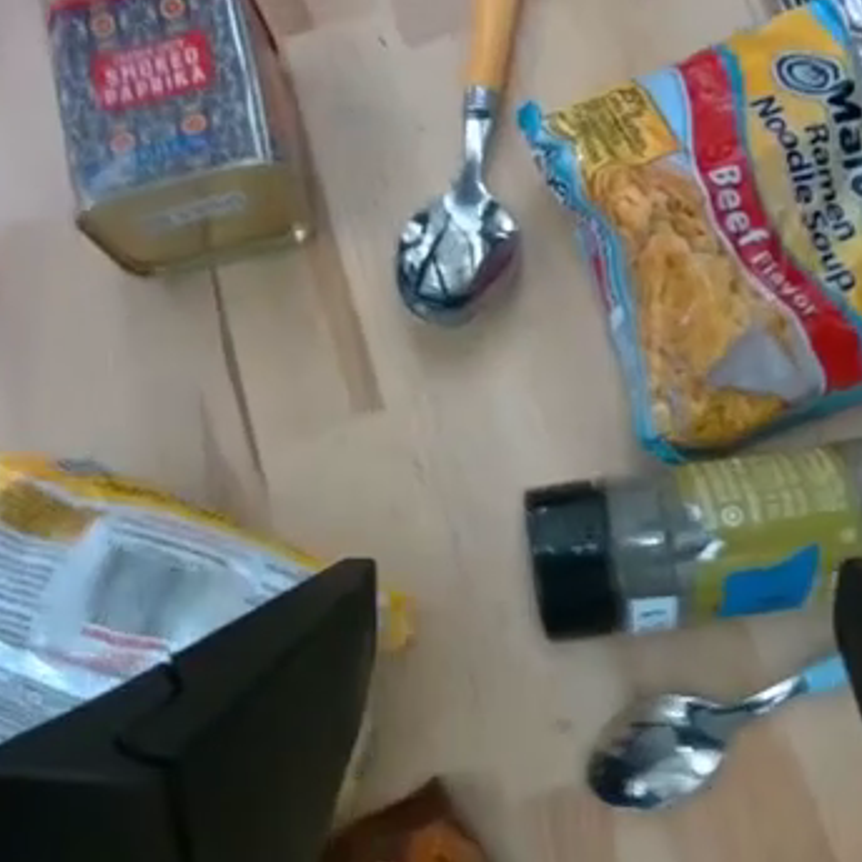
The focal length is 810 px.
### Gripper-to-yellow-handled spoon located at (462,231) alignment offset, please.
left by 36 mm, then up by 31 mm

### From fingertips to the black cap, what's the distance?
110 mm

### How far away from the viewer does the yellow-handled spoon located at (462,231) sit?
266 mm

